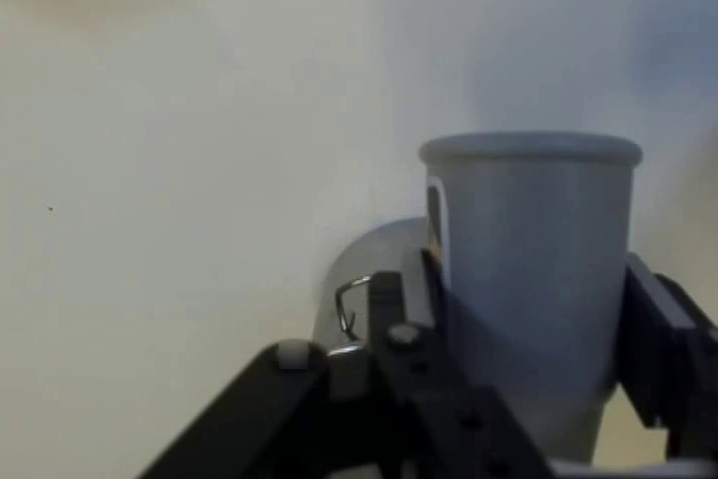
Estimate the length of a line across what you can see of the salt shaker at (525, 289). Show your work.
Actual size: about 3.7 cm
Endpoints: (443, 279), (620, 302)
Size in pixels = sqrt((620 - 443)^2 + (302 - 279)^2) = 178 px
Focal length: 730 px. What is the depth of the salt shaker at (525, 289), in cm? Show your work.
Depth = focal length * actual size / size in pixels = 730 * 3.7 / 178 = 15.2 cm
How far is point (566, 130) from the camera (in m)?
0.244
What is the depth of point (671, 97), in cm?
23.3
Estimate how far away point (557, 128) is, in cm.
24.4
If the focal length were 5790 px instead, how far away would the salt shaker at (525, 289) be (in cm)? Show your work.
Depth = focal length * actual size / size in pixels = 5790 * 3.7 / 178 = 120.4 cm
